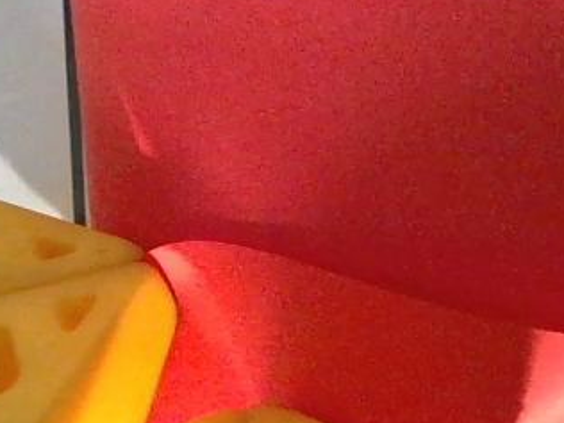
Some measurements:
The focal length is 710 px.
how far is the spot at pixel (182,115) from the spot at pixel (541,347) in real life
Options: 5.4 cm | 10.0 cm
5.4 cm
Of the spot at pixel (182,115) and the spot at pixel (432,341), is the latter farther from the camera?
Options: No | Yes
No
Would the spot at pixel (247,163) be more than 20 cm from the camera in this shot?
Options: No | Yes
No
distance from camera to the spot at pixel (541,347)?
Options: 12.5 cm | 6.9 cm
6.9 cm
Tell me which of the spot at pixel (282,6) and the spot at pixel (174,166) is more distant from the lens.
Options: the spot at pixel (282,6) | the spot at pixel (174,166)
the spot at pixel (174,166)
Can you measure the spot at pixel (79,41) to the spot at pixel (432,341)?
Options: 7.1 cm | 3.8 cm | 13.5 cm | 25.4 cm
7.1 cm
